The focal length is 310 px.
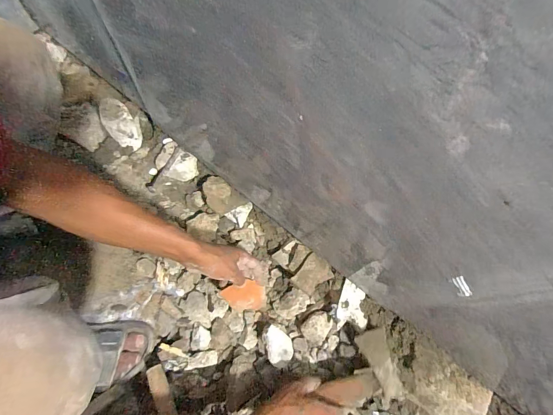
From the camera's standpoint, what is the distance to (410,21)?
166mm

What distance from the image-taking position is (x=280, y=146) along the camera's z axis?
0.696 meters

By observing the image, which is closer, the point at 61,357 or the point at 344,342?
the point at 61,357

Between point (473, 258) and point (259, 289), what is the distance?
0.350 metres

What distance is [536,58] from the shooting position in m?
0.141

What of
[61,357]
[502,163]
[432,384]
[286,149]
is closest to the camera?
[502,163]

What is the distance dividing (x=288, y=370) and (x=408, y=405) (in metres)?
0.219

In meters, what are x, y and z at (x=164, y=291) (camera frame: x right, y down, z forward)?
(-0.216, 0.162, 0.593)

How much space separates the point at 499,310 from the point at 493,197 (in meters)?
0.481

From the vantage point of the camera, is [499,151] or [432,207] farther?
[432,207]

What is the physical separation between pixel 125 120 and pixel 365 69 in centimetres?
63.0

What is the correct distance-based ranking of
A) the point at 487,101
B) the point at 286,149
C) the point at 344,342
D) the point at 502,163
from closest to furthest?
the point at 487,101 < the point at 502,163 < the point at 344,342 < the point at 286,149

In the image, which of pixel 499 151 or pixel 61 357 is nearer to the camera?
pixel 499 151

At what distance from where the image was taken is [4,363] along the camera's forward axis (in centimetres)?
18.9

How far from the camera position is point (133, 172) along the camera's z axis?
0.653 m

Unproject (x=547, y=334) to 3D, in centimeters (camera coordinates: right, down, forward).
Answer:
(49.9, 23.3, 56.6)

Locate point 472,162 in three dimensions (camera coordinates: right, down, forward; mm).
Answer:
(131, -30, 205)

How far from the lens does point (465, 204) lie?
0.780 ft

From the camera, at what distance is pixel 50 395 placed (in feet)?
0.669

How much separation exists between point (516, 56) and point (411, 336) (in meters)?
0.502

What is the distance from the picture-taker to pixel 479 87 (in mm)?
167

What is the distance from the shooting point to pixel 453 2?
5.76 inches

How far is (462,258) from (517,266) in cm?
4.3
